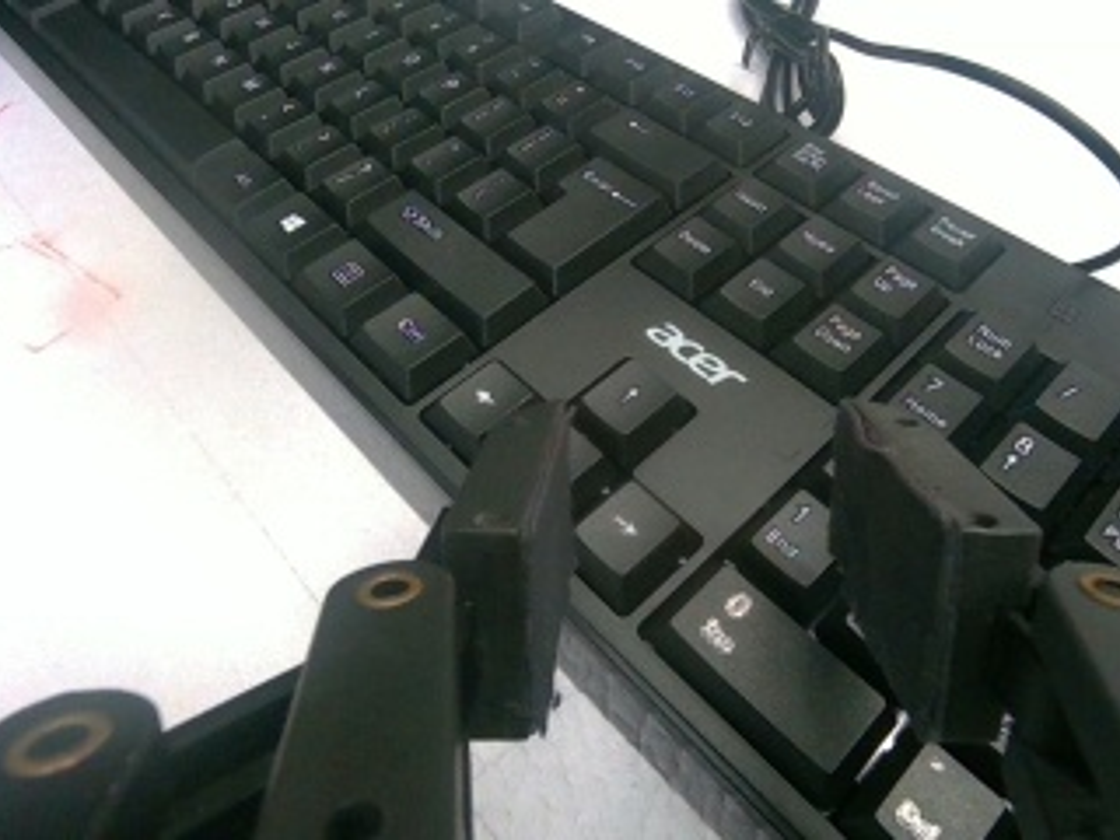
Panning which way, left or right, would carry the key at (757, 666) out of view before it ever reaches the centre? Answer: Left.
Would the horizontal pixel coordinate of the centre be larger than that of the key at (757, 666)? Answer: No.
